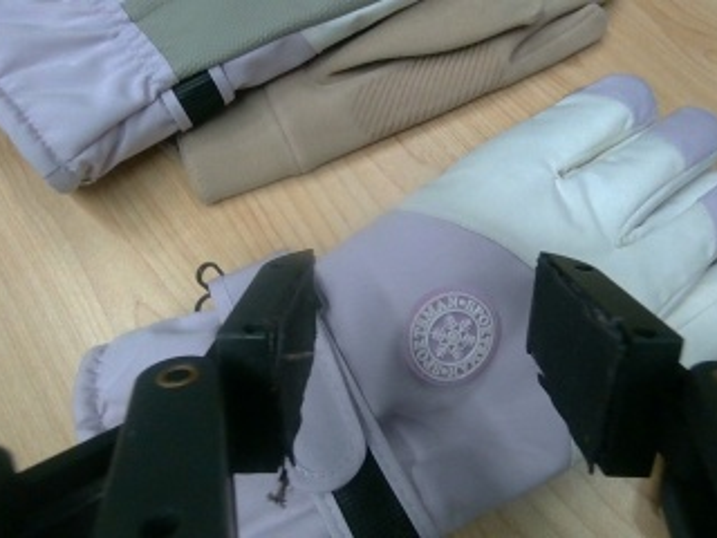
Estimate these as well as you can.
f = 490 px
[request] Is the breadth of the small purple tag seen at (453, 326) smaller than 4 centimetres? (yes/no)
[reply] yes
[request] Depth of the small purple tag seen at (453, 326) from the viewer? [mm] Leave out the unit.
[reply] 145
